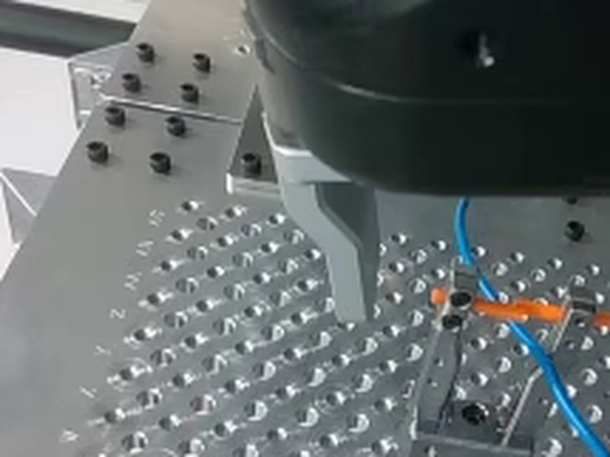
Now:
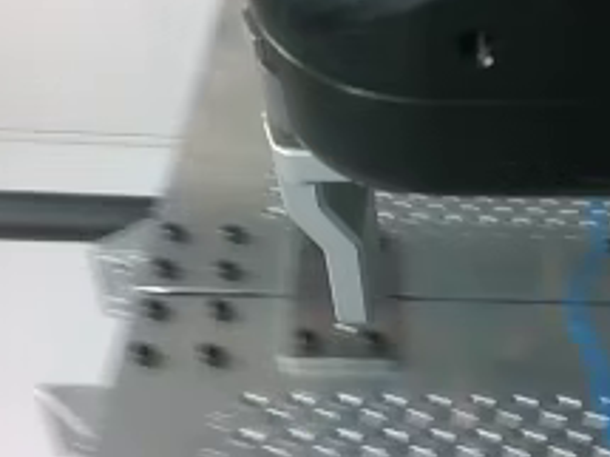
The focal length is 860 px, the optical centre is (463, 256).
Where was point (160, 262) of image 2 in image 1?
[129, 76]
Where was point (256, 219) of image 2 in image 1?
[225, 54]
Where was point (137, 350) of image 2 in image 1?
[95, 149]
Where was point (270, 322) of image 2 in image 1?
[222, 144]
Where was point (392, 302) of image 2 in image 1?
hidden
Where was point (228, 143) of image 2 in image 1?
out of view
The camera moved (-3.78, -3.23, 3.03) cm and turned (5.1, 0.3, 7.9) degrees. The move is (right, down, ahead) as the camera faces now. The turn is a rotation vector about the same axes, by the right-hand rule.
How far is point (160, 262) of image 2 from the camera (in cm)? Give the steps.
Same point in image 1: (129, 76)
Lens distortion: small
With the camera's turn undone = (129, 76) rotated by (-5.1, -0.3, -7.9) degrees = (112, 201)
Disparity in y = 201 - 262 = -61 px
Pixels from centre = 201 - 256 = -55 px
Depth = (focal length × move down - pixels from centre × move ahead) / disparity = (860 × (-3.23) - (-55) × 3.03) / (-61) = (-2777.8 - (-166.65)) / (-61) = -2611.15 / (-61) = 42.8 cm
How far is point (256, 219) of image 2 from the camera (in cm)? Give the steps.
Same point in image 1: (225, 54)
Lens distortion: small
With the camera's turn undone = (225, 54) rotated by (-5.1, -0.3, -7.9) degrees = (204, 167)
Disparity in x = 204 - 256 = -52 px
Pixels from centre = 204 - 463 = -259 px
Depth = (focal length × move right - pixels from centre × move ahead) / disparity = (860 × (-3.78) - (-259) × 3.03) / (-52) = (-3250.8 - (-784.77)) / (-52) = -2466.03 / (-52) = 47.4 cm
